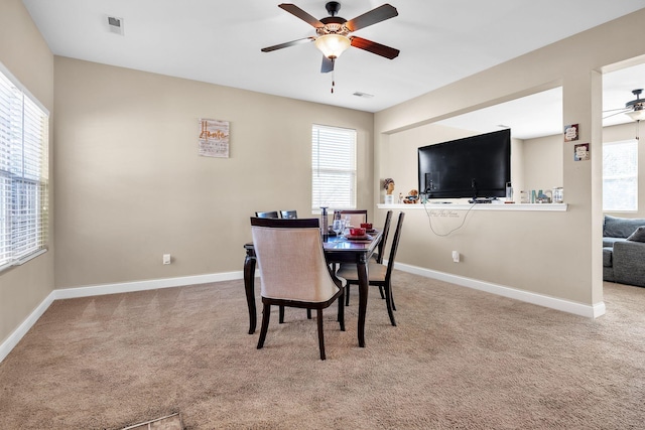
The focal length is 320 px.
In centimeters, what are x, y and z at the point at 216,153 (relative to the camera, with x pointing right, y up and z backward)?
(-138, 80, -411)

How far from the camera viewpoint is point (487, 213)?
3.73 metres

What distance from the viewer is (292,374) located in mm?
1858

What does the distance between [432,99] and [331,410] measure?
158 inches

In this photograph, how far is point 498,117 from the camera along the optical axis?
575 cm

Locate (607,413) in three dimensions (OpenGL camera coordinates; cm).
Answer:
(136, -95, -150)

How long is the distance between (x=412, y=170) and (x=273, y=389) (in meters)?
5.24

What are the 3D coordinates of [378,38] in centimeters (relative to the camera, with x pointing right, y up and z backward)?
(52, 165, -296)

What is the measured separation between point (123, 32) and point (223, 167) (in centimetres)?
173

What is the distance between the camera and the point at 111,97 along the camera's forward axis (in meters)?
3.53

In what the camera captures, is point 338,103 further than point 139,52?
Yes

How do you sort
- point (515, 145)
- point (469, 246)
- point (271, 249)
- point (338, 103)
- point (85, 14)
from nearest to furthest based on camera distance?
point (271, 249) → point (85, 14) → point (469, 246) → point (338, 103) → point (515, 145)

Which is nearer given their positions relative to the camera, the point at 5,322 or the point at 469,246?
the point at 5,322

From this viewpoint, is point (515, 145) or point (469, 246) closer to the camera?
point (469, 246)

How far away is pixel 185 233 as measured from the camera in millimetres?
3945

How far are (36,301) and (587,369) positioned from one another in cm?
421

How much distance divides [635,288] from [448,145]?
2.79 meters

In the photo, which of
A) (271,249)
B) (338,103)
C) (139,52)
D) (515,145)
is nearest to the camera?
(271,249)

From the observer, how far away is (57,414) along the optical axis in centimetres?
150

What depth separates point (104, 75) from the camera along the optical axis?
3510 mm

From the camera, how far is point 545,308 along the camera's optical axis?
308cm

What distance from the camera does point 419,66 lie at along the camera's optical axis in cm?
356

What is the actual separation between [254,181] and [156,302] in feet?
6.33
